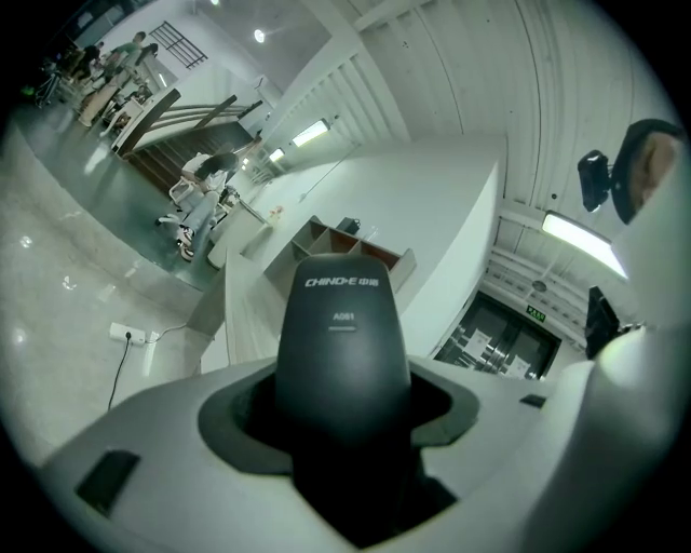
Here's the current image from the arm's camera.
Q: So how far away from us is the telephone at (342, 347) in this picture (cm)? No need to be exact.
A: About 7 cm.
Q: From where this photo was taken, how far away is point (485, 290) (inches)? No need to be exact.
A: About 100 in.
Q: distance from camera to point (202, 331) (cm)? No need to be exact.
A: About 104 cm.
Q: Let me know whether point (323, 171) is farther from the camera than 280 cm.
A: No.
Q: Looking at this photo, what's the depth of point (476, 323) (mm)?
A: About 2477 mm.
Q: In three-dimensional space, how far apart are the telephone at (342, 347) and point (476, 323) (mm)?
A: About 3534 mm.
